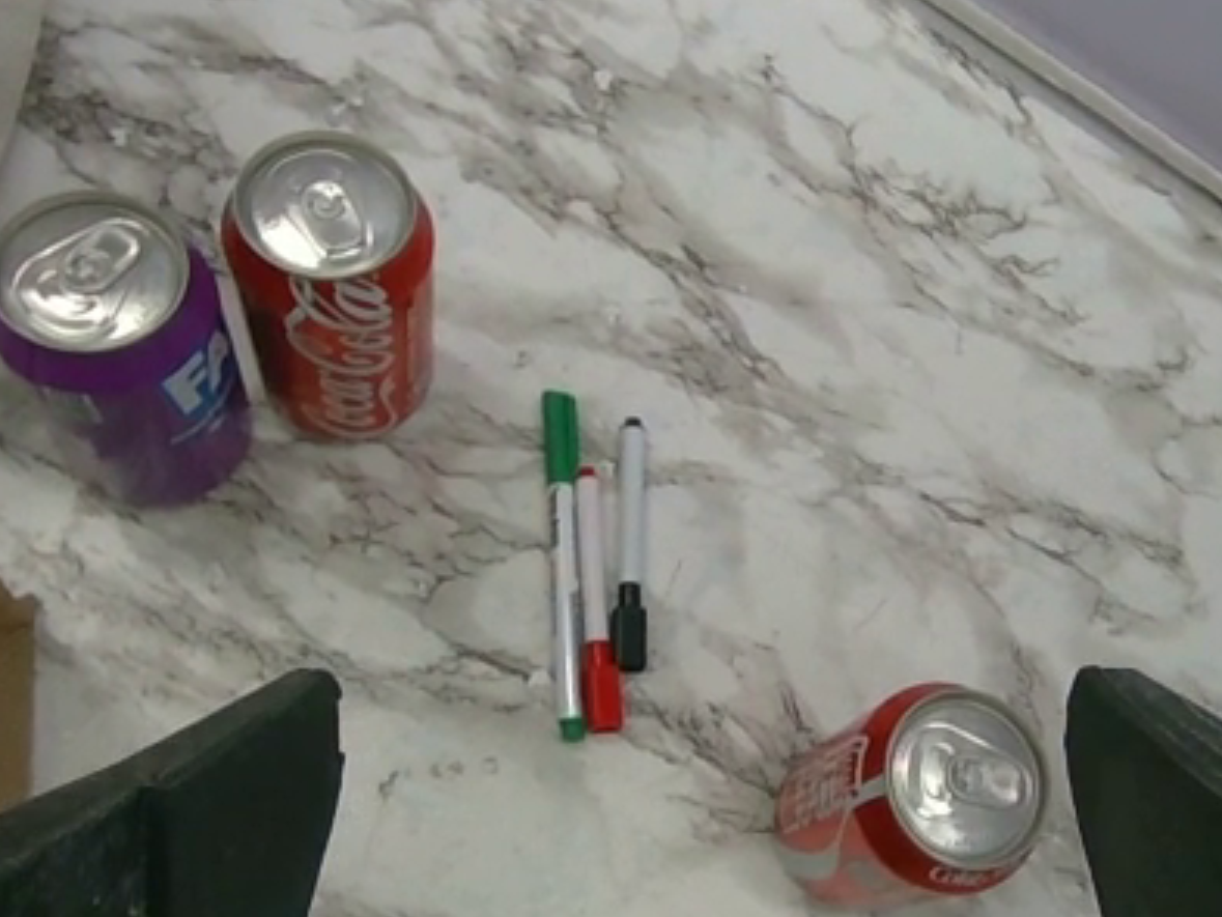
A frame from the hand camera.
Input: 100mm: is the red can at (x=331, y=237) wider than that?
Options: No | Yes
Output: No
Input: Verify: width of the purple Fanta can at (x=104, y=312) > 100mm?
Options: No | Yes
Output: No
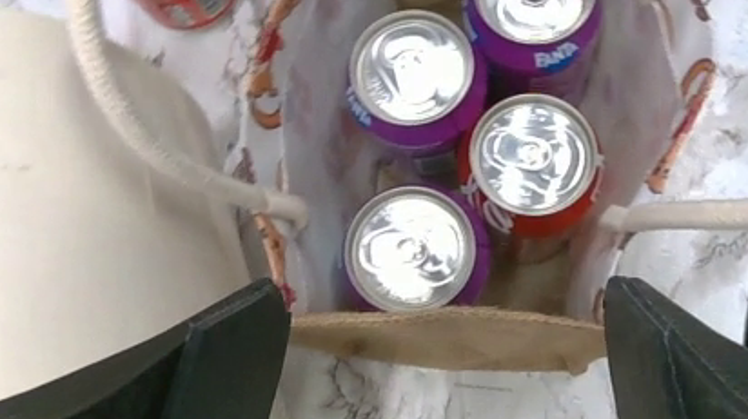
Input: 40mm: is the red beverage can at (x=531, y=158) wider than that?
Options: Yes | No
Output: Yes
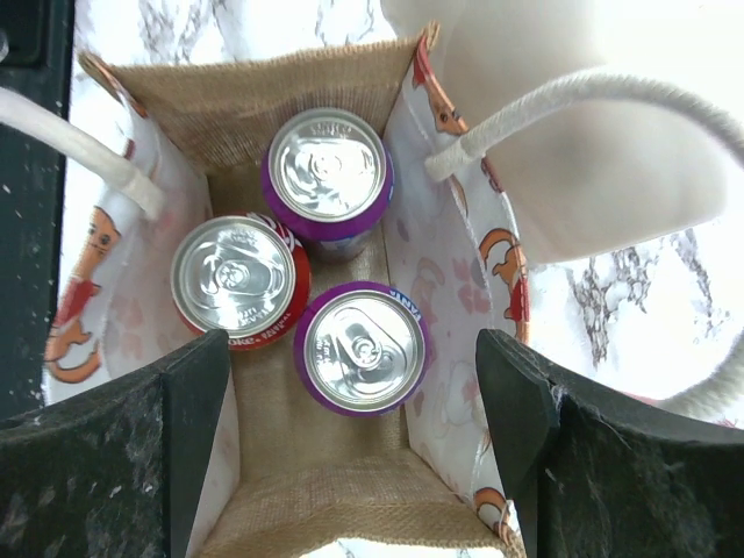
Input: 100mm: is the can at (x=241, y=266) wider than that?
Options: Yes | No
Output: No
